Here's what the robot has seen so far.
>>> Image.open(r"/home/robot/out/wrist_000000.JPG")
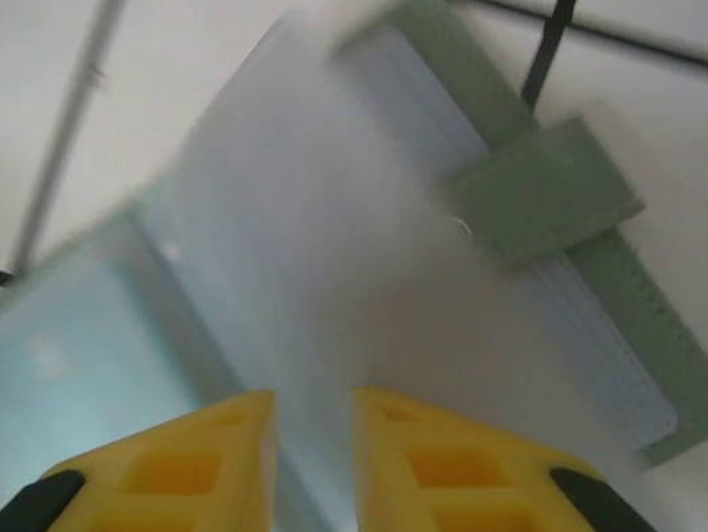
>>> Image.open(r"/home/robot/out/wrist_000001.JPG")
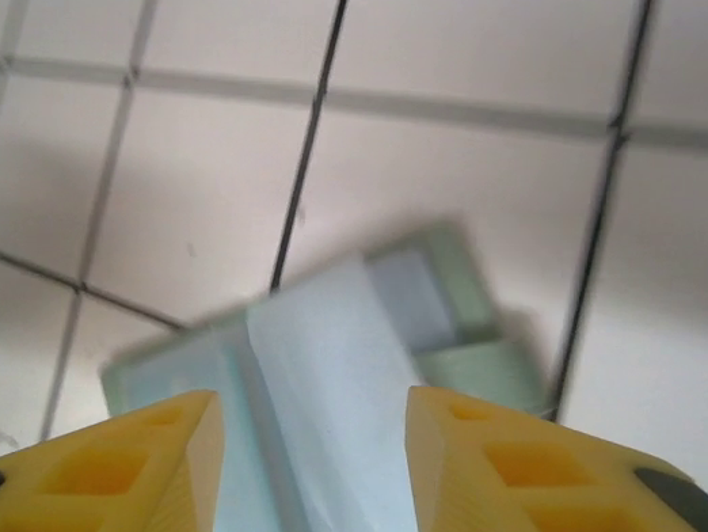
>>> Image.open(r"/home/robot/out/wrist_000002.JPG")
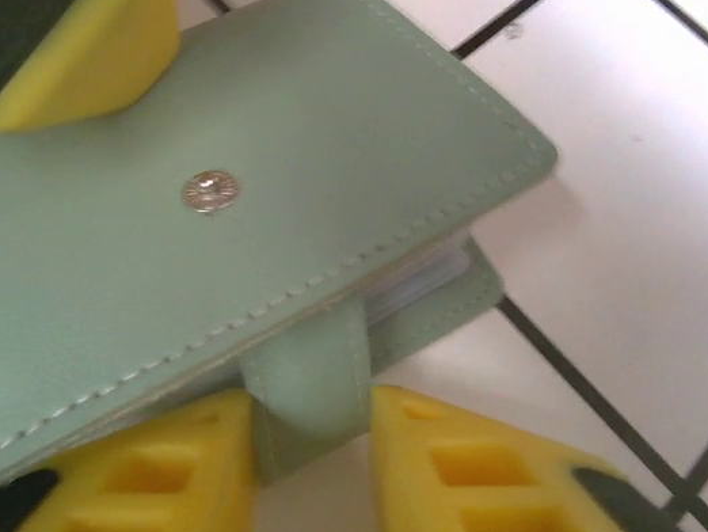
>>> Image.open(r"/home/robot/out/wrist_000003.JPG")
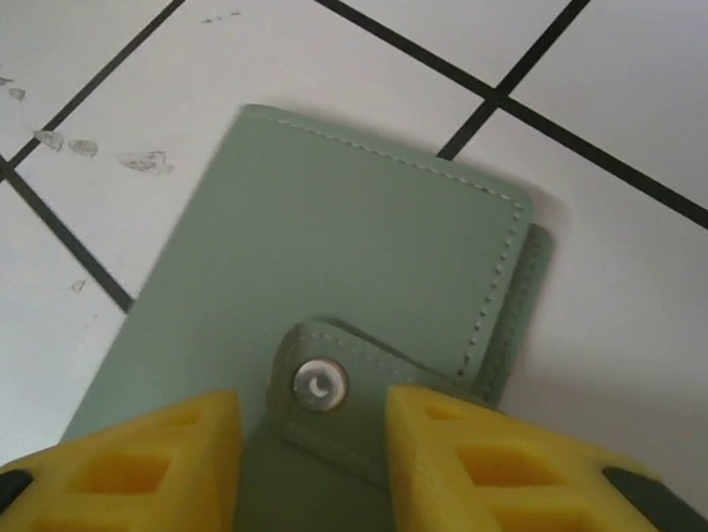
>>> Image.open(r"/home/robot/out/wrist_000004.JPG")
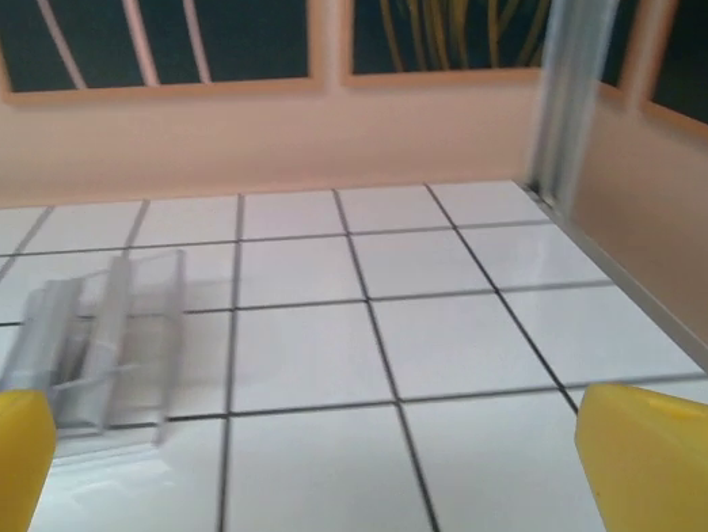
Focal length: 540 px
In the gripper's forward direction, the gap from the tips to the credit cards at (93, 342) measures 15 centimeters.
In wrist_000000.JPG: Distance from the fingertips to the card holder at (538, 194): 6 centimeters.
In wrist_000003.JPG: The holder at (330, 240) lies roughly 4 centimeters from the fingertips.
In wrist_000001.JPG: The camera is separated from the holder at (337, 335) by 19 centimeters.
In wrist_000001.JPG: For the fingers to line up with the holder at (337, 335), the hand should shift 1 centimeter to the right.
